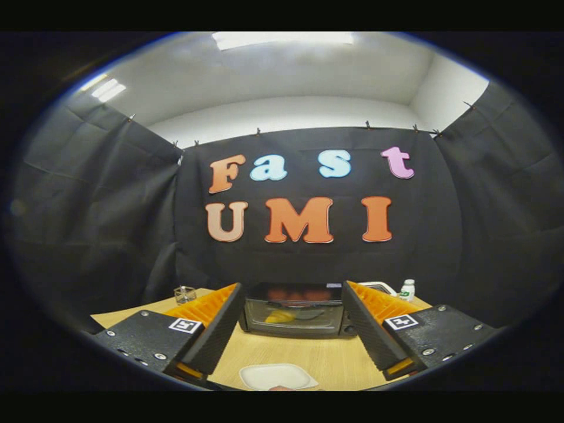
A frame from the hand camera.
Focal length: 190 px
Compared with the spot at pixel 272,272, the spot at pixel 264,144 is farther from the lens by eighteen centimetres.
Between the spot at pixel 419,152 and the spot at pixel 159,172, the one that lies farther from the camera is the spot at pixel 159,172.
The depth gap between the spot at pixel 331,282 and the farther spot at pixel 228,219 is twenty-two centimetres.
The real-world distance between the spot at pixel 272,272 and the spot at pixel 159,172 is approximately one hundred ten centimetres.
The range from the camera to the spot at pixel 377,132 is one hundred five centimetres.
